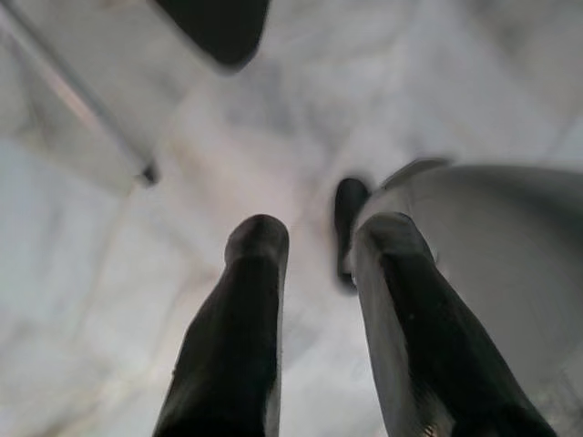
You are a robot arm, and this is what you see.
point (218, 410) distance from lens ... 0.076 m
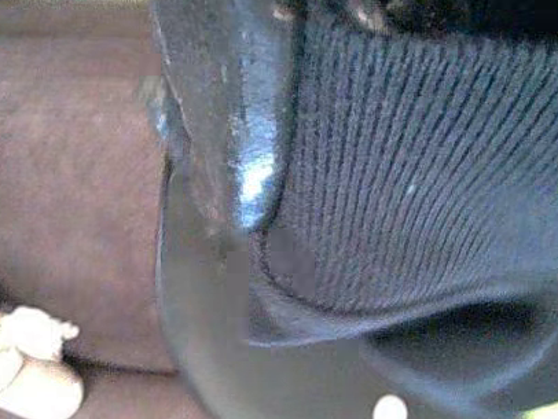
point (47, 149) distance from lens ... 0.580 m
